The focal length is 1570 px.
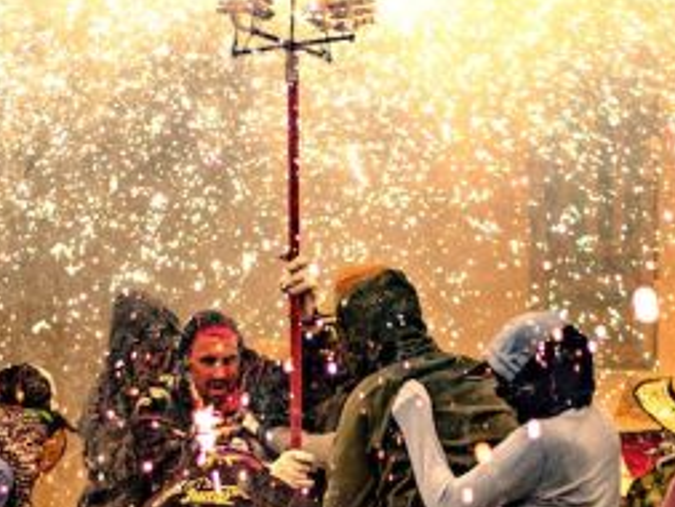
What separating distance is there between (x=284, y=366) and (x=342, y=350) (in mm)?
1293

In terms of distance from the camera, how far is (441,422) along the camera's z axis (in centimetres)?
481

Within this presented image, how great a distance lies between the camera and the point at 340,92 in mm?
11688

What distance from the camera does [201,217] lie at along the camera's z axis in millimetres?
12410

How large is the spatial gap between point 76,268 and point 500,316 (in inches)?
157

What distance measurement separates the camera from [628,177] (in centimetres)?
989

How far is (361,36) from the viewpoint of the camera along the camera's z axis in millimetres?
11631

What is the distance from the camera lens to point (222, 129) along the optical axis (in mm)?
12513

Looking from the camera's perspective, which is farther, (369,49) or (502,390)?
(369,49)

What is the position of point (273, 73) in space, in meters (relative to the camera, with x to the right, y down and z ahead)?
(-0.50, -1.40, 12.32)

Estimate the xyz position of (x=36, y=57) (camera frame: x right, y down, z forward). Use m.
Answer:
(-2.53, -1.64, 13.21)

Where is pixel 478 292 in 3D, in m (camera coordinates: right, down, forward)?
(0.95, 0.26, 10.55)

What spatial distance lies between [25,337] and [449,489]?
8.73 meters

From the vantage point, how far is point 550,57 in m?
10.6

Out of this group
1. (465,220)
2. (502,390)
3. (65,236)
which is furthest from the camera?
(65,236)

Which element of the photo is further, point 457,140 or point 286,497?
point 457,140

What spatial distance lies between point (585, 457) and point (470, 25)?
6962 mm

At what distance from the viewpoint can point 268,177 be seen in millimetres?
12169

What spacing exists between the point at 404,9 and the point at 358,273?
6.32 metres

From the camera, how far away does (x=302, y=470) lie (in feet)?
16.5

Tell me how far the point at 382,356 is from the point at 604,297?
5.07m

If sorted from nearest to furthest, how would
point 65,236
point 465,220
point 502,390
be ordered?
point 502,390 → point 465,220 → point 65,236

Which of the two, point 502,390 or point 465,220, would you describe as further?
point 465,220
